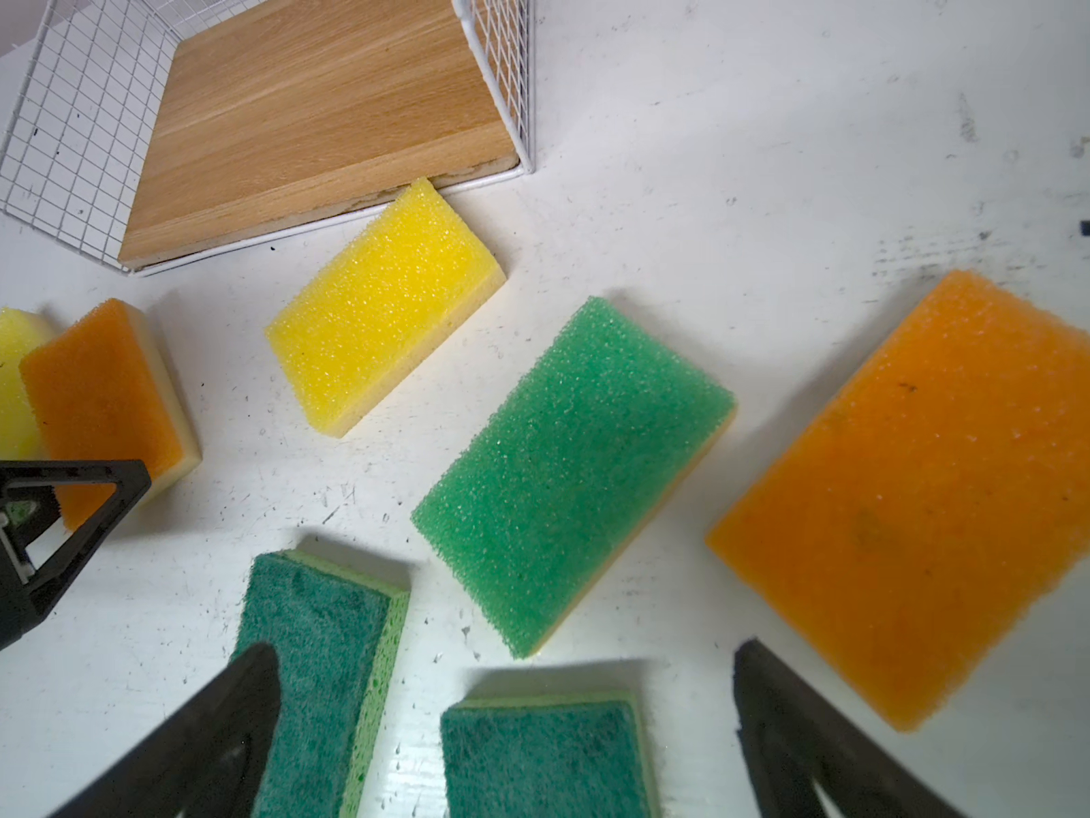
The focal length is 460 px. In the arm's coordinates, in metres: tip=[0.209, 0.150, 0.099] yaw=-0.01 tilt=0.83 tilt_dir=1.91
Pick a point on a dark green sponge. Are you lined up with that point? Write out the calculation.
Dark green sponge: pixel (538, 756)
Where the gripper would land, going straight down: (584, 613)
Error right in the picture ≈ -0.014 m
Error up in the picture ≈ -0.039 m
Picture right, in the arm's axes = (cos(yaw), sin(yaw)) = (cos(-0.01), sin(-0.01)) = (1.000, -0.010)
Picture up, in the arm's axes = (-sin(yaw), cos(yaw)) = (0.010, 1.000)
Move = error right * picture right + error up * picture up = -0.014 * (1.000, -0.010) + (-0.039) * (0.010, 1.000) = (-0.014, -0.039) m
New position = tip + move = (0.209, 0.150) + (-0.014, -0.039) = (0.195, 0.111) m
Length of the move = sqrt((-0.014)^2 + (-0.039)^2) = 0.041 m
Lined up (within 0.02 m)? 0.041 >= 0.02, so no
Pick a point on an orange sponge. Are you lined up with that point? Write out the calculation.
Orange sponge: pixel (979, 455)
Where the gripper would land, going straight down: (584, 613)
Error right in the picture ≈ 0.122 m
Error up in the picture ≈ 0.045 m
Picture right, in the arm's axes = (cos(yaw), sin(yaw)) = (cos(-0.01), sin(-0.01)) = (1.000, -0.010)
Picture up, in the arm's axes = (-sin(yaw), cos(yaw)) = (0.010, 1.000)
Move = error right * picture right + error up * picture up = 0.122 * (1.000, -0.010) + 0.045 * (0.010, 1.000) = (0.122, 0.044) m
New position = tip + move = (0.209, 0.150) + (0.122, 0.044) = (0.331, 0.194) m
Length of the move = sqrt(0.122^2 + 0.044^2) = 0.130 m
Lined up (within 0.02 m)? 0.130 >= 0.02, so no
